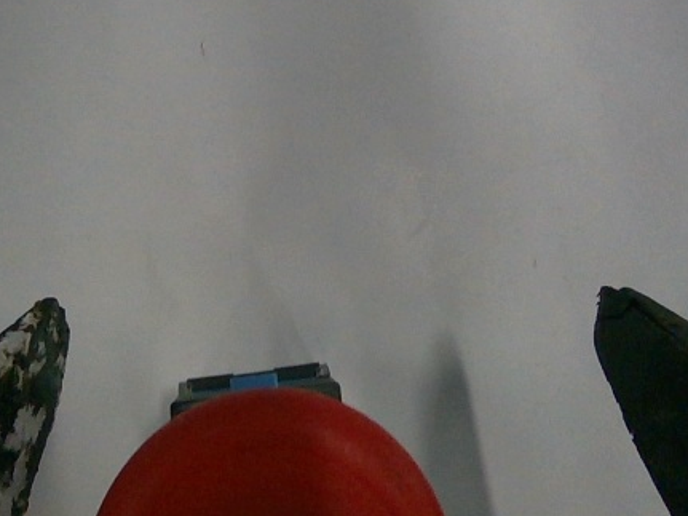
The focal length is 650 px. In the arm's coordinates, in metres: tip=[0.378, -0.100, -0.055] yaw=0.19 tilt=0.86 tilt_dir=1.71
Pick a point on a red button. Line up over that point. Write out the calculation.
Red button: pixel (272, 470)
Going straight down, the gripper lands at: (320, 332)
Error right in the image ≈ -0.012 m
Error up in the image ≈ -0.018 m
Image right, in the arm's axes = (cos(yaw), sin(yaw)) = (cos(0.19), sin(0.19)) = (0.982, 0.189)
Image up, in the arm's axes = (-sin(yaw), cos(yaw)) = (-0.189, 0.982)
Move = error right × image right + error up × image up = -0.012 × (0.982, 0.189) + (-0.018) × (-0.189, 0.982) = (-0.008, -0.020) m
Target = tip + move = (0.378, -0.100) + (-0.008, -0.020) = (0.370, -0.120) m
Distance to move = √((-0.008)² + (-0.020)²) = 0.022 m
Lined up to begin with (within 0.02 m)? 0.022 ≥ 0.02, so no
